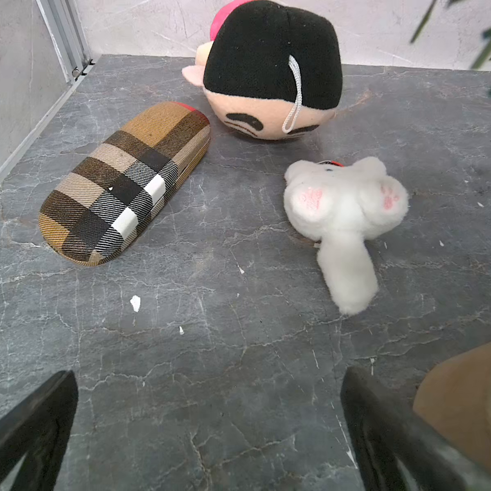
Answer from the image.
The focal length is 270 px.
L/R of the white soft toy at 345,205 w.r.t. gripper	Right.
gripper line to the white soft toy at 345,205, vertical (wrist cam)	28 millimetres up.
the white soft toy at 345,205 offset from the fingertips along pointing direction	94 millimetres.
